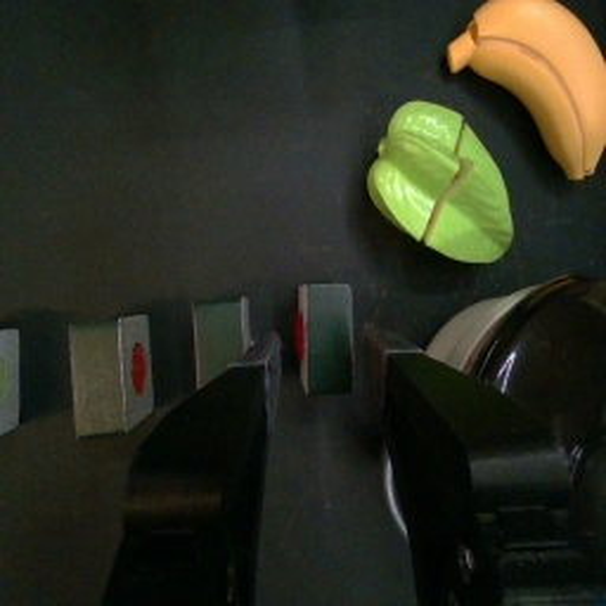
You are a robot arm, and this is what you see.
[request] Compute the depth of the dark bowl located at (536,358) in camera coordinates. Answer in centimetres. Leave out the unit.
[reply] 13.6
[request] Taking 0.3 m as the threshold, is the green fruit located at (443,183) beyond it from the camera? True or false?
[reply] False
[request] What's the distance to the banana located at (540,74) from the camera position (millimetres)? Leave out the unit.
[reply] 193
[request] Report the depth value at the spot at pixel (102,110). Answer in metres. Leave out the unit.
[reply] 0.201
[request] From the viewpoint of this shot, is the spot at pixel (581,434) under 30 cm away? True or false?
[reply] True
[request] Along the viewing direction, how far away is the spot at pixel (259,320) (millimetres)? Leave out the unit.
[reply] 203
